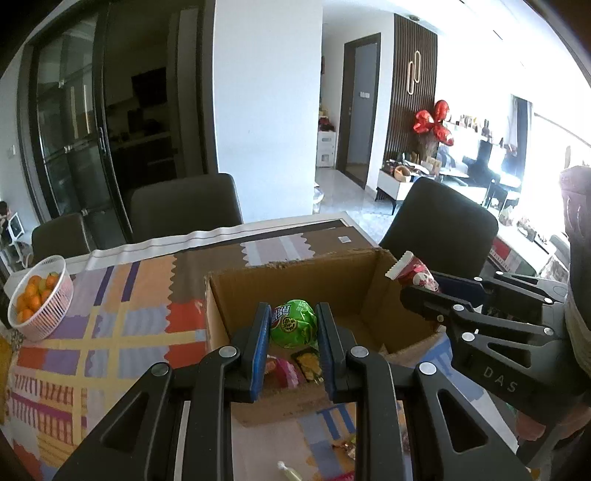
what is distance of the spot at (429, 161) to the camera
It's roughly 7.2 feet from the lens.

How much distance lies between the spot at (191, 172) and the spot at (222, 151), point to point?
1.2 feet or so.

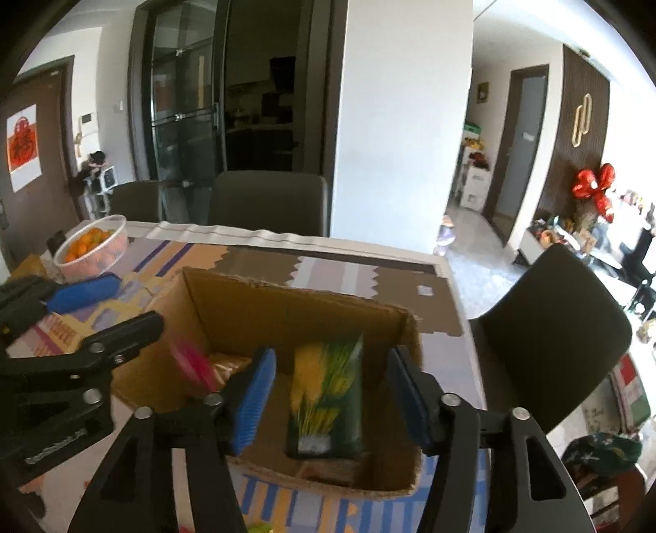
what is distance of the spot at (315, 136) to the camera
It's roughly 4.1 feet from the lens.

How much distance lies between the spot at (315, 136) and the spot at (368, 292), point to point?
3.8 feet or so.

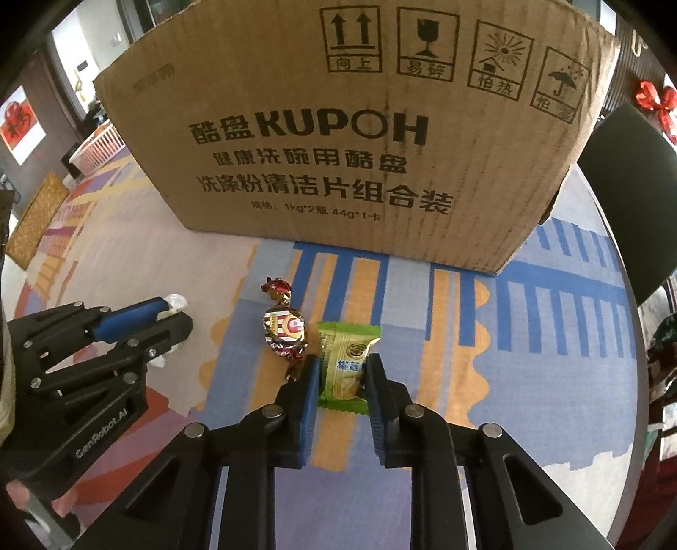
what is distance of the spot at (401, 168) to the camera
It's roughly 0.3 feet from the lens.

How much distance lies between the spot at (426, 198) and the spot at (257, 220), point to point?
0.3 feet or so.

